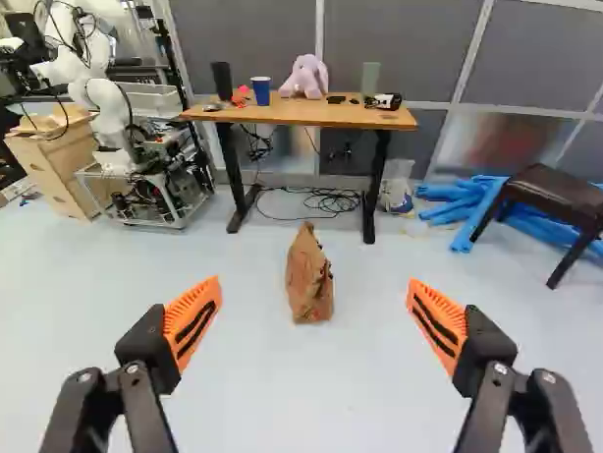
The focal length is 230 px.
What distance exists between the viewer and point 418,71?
4.537ft

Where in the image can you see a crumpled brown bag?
(308, 275)

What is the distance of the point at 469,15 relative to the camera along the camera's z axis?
47.27 inches

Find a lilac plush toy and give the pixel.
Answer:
(304, 79)

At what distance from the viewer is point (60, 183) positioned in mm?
1511

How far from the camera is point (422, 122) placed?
1.544 meters

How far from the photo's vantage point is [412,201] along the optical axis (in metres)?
1.776

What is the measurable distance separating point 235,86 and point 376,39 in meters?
0.893

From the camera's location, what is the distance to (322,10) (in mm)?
1281

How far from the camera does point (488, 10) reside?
3.850 ft

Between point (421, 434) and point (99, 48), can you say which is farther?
point (99, 48)

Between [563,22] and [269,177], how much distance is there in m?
1.952

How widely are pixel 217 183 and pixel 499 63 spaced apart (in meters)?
2.073

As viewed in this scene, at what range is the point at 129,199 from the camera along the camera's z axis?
1581 mm

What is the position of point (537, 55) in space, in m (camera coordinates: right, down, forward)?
(1.321, -0.959, 1.238)

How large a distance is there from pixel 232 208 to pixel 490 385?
178.6cm

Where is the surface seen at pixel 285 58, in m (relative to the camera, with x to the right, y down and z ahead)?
(-0.095, -0.996, 1.438)

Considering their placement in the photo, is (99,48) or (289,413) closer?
(289,413)

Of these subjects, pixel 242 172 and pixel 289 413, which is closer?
pixel 289 413

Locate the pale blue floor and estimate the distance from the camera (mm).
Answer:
(285, 402), 822 mm
